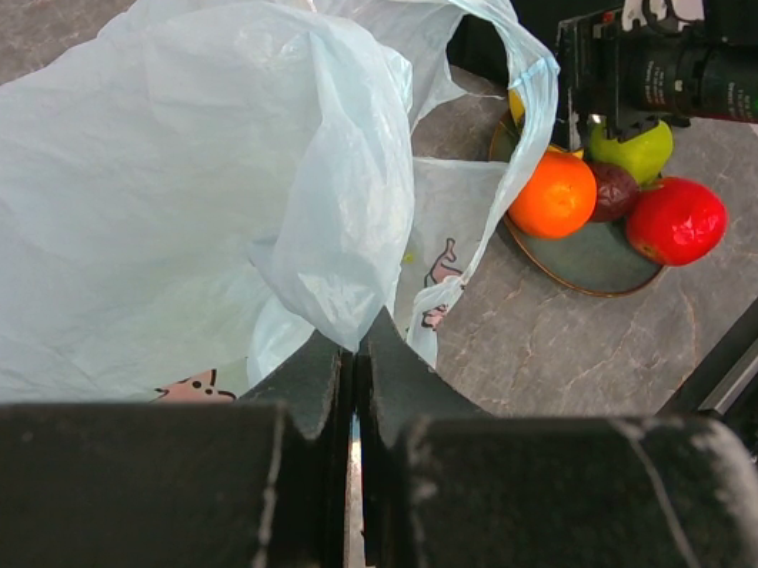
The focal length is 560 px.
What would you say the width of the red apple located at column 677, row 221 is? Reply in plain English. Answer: Something like 2.9 in.
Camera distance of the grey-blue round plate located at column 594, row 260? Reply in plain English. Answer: Approximately 20.6 in.
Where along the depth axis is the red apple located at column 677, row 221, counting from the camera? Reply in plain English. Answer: 18.9 in.
